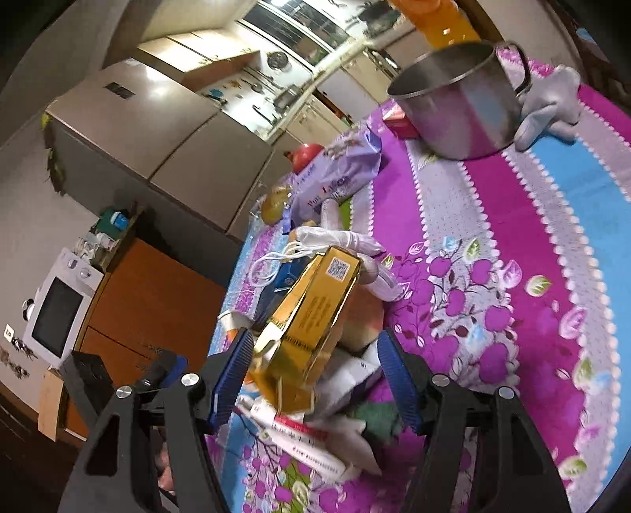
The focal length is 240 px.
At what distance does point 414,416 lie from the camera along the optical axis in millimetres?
65

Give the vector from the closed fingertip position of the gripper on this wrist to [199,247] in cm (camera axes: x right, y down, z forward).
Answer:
(-43.9, -12.2, 71.6)

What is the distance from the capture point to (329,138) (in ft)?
5.334

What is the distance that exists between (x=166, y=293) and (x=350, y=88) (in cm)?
253.0

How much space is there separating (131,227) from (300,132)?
3.778 feet

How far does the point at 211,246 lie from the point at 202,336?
32.9cm

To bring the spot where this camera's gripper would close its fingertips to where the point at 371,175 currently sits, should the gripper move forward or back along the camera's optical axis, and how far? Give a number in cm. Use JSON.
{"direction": "forward", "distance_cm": 15.9}

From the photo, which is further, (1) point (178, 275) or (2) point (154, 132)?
(1) point (178, 275)

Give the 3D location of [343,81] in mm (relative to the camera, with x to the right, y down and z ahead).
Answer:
(290, -1953, 1944)

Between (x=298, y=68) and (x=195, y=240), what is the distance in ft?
9.429

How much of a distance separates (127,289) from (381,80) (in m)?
2.829

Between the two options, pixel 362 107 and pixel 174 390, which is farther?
pixel 362 107

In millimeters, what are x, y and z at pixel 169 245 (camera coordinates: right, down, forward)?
(-607, -103, 876)

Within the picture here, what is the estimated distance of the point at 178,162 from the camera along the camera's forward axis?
2.126 ft

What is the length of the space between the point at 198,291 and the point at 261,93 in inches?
101.64

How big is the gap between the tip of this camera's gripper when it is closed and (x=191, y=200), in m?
0.709

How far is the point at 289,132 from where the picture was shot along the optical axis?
4.434 feet

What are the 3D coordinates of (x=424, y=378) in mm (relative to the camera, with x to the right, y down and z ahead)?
(40, 40, 77)

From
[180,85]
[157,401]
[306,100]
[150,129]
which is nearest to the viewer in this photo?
[157,401]

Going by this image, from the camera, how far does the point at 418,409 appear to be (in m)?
0.065

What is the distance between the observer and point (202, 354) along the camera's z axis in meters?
0.753

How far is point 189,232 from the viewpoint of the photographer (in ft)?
2.546

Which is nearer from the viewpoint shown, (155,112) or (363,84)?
(155,112)

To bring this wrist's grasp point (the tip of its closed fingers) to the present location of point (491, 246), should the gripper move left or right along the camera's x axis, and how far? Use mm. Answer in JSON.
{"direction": "right", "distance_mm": 131}

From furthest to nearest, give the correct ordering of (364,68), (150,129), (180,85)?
(364,68)
(180,85)
(150,129)

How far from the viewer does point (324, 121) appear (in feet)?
5.592

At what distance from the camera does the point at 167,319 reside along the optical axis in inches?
27.84
